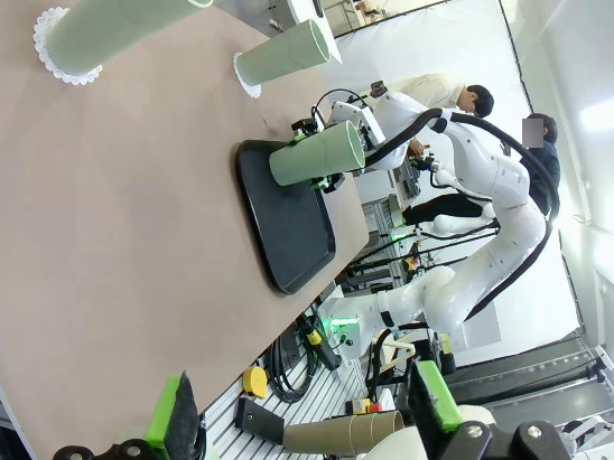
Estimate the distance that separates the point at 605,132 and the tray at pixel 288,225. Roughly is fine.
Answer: Approx. 4079 mm.
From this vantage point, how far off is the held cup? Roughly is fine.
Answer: Approx. 672 mm.
